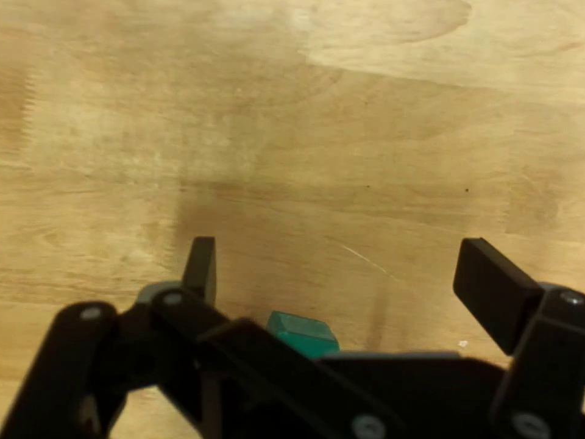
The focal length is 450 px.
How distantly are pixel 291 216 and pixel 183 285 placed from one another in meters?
0.131

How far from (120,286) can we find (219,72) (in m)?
0.129

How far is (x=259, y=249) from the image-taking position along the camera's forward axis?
0.248m

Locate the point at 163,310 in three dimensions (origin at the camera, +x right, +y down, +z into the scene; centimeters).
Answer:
(-3.2, 2.2, 10.7)

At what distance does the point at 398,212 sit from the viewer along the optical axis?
255mm

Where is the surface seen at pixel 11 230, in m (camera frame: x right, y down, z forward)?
(-0.152, 0.006, 0.232)

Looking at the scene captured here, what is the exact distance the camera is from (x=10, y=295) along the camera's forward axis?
23.5 centimetres

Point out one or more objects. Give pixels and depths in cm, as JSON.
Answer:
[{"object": "green block", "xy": [303, 335], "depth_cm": 22.3}]

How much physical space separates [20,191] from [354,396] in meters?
0.226

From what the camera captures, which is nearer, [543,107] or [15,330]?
[15,330]

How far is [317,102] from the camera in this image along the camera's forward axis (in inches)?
9.64

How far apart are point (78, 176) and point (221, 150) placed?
78mm

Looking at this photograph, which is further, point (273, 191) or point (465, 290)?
point (273, 191)

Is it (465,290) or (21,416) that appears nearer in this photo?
(21,416)

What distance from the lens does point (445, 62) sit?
25.1cm

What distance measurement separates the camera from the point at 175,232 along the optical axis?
0.242 meters

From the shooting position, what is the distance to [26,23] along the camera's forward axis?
0.225m

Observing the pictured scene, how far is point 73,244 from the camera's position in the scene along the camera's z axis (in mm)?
236
